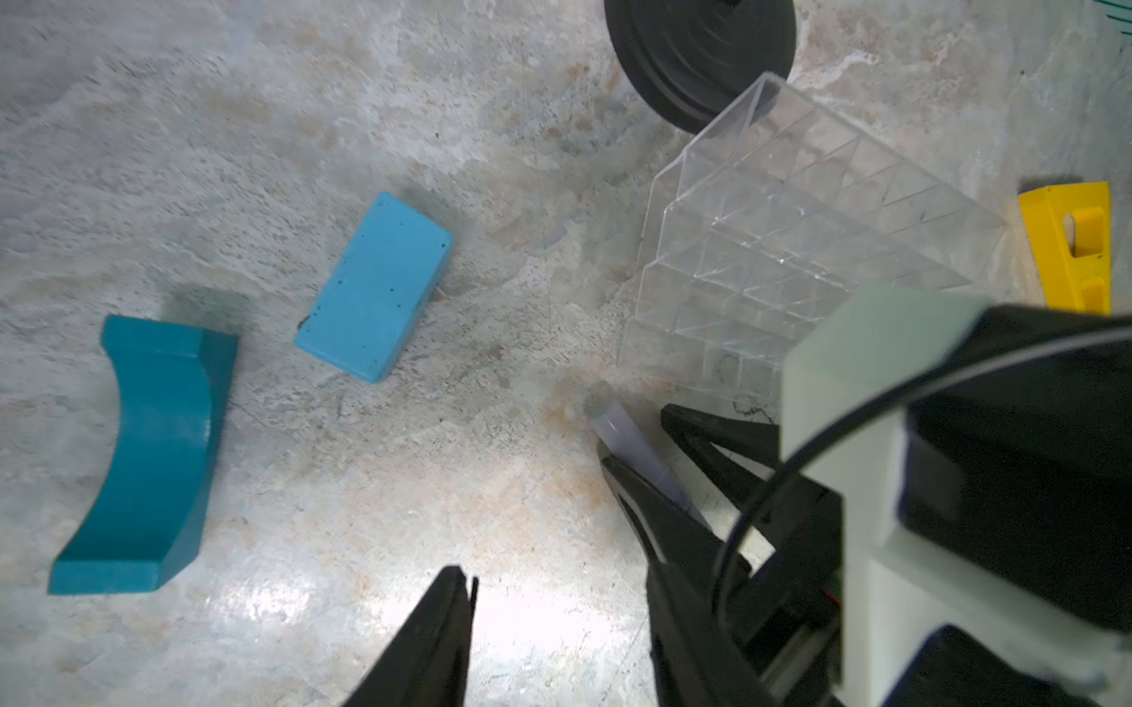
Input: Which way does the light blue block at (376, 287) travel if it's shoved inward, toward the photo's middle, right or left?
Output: right
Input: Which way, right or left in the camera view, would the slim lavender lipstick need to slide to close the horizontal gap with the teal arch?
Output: left
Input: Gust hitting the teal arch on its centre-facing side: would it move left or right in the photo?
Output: left
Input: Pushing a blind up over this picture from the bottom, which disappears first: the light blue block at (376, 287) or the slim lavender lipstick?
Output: the slim lavender lipstick
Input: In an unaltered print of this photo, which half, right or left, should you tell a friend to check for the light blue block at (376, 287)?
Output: left
